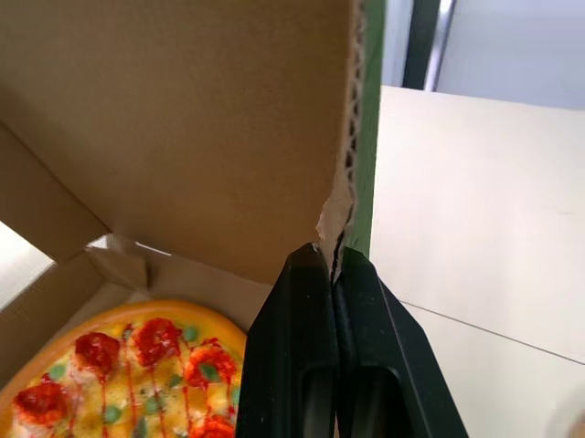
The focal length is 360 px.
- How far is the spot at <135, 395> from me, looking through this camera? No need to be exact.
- Looks like 0.21 m.
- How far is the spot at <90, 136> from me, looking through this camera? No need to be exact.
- Looks like 0.17 m.
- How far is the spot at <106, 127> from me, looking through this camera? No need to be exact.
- Looks like 0.16 m.
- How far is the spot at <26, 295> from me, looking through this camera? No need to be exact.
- Looks like 0.25 m.
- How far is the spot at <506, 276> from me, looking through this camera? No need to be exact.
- Looks like 0.29 m.
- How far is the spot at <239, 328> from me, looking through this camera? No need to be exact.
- Looks like 0.24 m.
